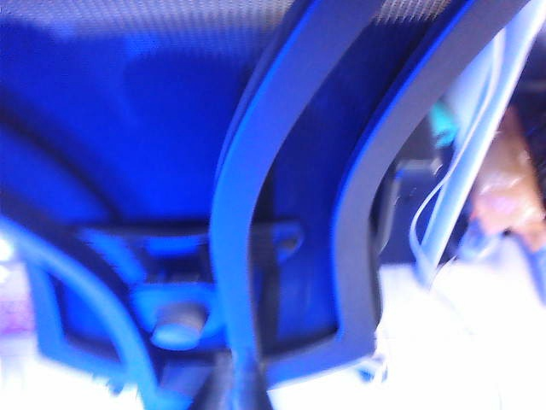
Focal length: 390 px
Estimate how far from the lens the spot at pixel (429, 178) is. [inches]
Approximately 30.0 in
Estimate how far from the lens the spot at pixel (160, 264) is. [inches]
Approximately 15.4 in
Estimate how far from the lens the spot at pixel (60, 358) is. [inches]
Approximately 20.3 in
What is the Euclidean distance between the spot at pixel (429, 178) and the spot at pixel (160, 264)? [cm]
Approximately 56.7 cm
